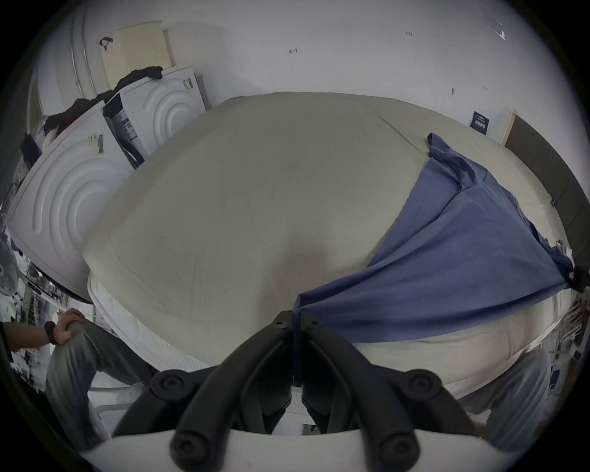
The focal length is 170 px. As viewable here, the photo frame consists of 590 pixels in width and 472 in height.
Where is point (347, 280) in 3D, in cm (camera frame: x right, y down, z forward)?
(4.9, 4.2, 15.7)

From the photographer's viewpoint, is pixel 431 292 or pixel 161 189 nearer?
pixel 431 292

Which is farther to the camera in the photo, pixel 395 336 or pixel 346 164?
pixel 346 164

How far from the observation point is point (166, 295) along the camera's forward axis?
0.175 m

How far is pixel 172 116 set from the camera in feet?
2.008

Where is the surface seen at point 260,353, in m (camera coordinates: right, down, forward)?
(-0.015, 0.051, 0.064)

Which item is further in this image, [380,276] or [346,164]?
[346,164]

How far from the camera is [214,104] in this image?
92.5 centimetres

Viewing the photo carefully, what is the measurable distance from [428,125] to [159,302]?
86.4 cm

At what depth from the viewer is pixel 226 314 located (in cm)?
16.2

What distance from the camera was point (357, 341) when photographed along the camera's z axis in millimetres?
134

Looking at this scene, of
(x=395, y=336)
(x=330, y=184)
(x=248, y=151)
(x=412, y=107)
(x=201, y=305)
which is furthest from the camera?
(x=412, y=107)

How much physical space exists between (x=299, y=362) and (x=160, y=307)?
0.190m

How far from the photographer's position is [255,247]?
0.677ft

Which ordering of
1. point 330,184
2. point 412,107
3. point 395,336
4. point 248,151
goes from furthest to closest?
point 412,107 → point 248,151 → point 330,184 → point 395,336

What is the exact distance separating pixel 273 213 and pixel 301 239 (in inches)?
2.33

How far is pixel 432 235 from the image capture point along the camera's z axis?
0.555 ft

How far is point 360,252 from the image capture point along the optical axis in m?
0.190

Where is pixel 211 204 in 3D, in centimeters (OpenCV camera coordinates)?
(-13.4, -5.1, 25.8)

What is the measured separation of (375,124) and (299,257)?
456 mm

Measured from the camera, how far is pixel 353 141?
33.4 centimetres

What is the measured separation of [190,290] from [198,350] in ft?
0.234

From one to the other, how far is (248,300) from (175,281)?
10.7 cm
